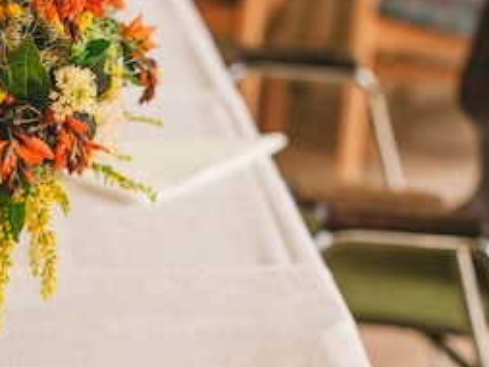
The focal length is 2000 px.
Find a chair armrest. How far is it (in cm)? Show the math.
Location: (387, 212)
Opposite edges: (295, 196), (480, 223)
Apparent span = √((480 − 295)² + (223 − 196)²) = 187 px
Physical span ≈ 16.0 cm
Depth = focal length × physical span / apparent span = 2000 × 16.0 / 187 = 171.1 cm
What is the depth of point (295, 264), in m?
1.478
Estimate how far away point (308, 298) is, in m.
1.433
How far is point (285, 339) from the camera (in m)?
1.385
